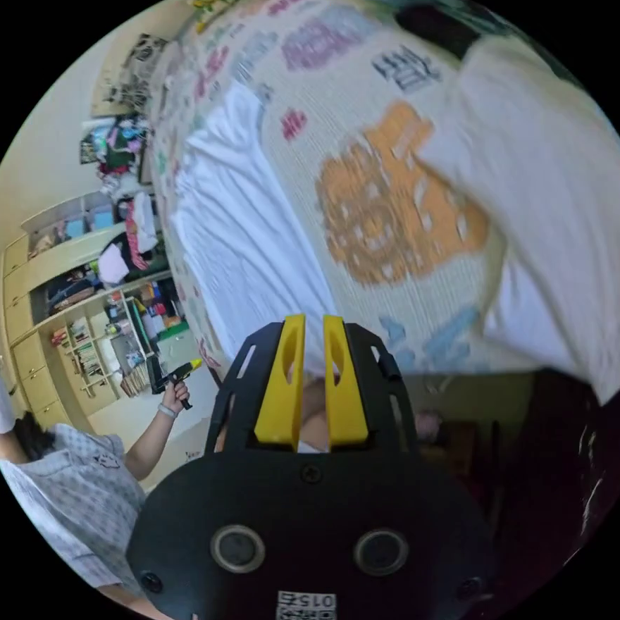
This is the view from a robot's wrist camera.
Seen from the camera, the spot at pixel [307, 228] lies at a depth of 21.8 cm.
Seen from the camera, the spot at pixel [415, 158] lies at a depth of 11.9 cm.
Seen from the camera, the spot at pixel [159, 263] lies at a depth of 194.3 cm.
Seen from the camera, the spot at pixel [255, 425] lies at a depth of 6.0 cm.
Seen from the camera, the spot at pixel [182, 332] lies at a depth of 199.6 cm.
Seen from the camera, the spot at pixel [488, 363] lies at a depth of 13.0 cm.
